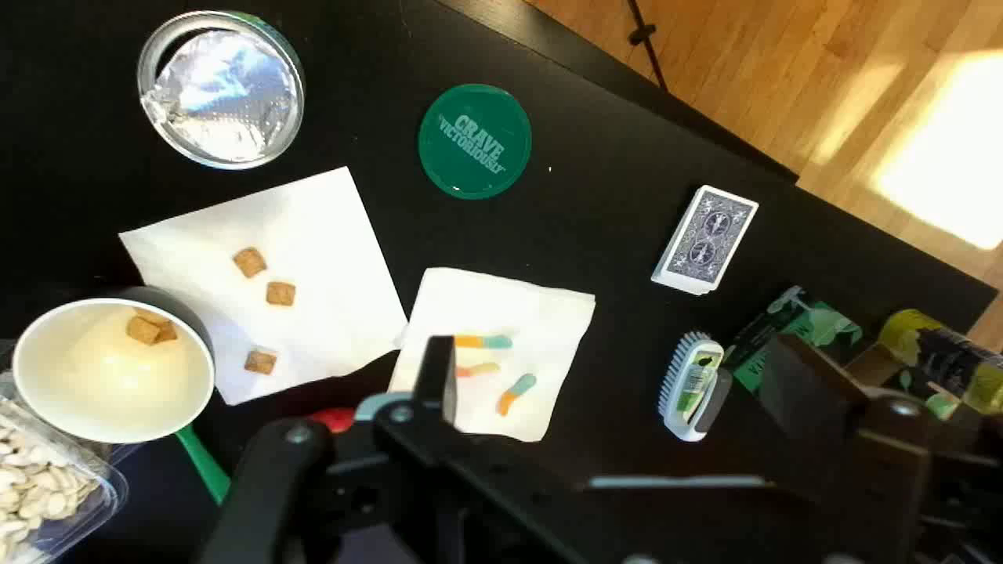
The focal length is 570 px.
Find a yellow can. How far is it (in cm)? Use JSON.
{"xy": [949, 363], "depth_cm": 54.5}
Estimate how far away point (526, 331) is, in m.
0.530
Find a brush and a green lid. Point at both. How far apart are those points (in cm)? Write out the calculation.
Brush: pixel (693, 388), depth ≈ 57.3 cm
Green lid: pixel (473, 142), depth ≈ 43.6 cm
Offset in the image plane ≈ 29.9 cm
Depth offset = 57.3 - 43.6 = 13.7 cm
Total distance = sqrt(offset in the image plane^2 + depth offset^2) = sqrt(29.9^2 + 13.7^2) = 32.9 cm
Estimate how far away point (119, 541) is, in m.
0.514
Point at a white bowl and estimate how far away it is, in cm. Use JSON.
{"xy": [87, 383], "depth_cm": 40.9}
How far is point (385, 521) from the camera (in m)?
0.116
